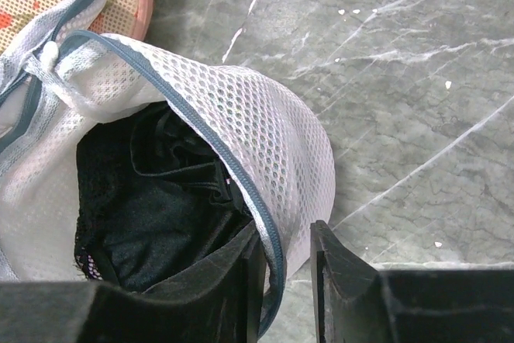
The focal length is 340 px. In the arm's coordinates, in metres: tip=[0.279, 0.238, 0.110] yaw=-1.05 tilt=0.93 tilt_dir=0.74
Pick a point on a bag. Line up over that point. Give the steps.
Bag: pixel (70, 88)
Spot straight below the gripper: (288, 226)
Offset right in the picture ≈ -0.100 m
Offset up in the picture ≈ 0.063 m
Picture right, in the arm's axes = (cos(yaw), sin(yaw)) = (cos(-1.05), sin(-1.05)) = (0.498, -0.867)
Picture up, in the arm's axes = (-sin(yaw), cos(yaw)) = (0.867, 0.498)
Move = offset right × picture right + offset up × picture up = -0.100 × (0.498, -0.867) + 0.063 × (0.867, 0.498) = (0.005, 0.118) m
New position = tip + move = (0.279, 0.238) + (0.005, 0.118) = (0.284, 0.356) m
Distance to move = √(0.005² + 0.118²) = 0.118 m
Lined up already (within 0.02 m)? 0.118 ≥ 0.02, so no
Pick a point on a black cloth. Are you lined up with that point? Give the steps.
Black cloth: pixel (146, 193)
Spot straight below the gripper: (288, 226)
Offset right in the picture ≈ -0.096 m
Offset up in the picture ≈ 0.015 m
Picture right, in the arm's axes = (cos(yaw), sin(yaw)) = (cos(-1.05), sin(-1.05)) = (0.498, -0.867)
Picture up, in the arm's axes = (-sin(yaw), cos(yaw)) = (0.867, 0.498)
Move = offset right × picture right + offset up × picture up = -0.096 × (0.498, -0.867) + 0.015 × (0.867, 0.498) = (-0.035, 0.091) m
New position = tip + move = (0.279, 0.238) + (-0.035, 0.091) = (0.244, 0.329) m
Distance to move = √((-0.035)² + 0.091²) = 0.097 m
Lined up (within 0.02 m)? 0.097 ≥ 0.02, so no
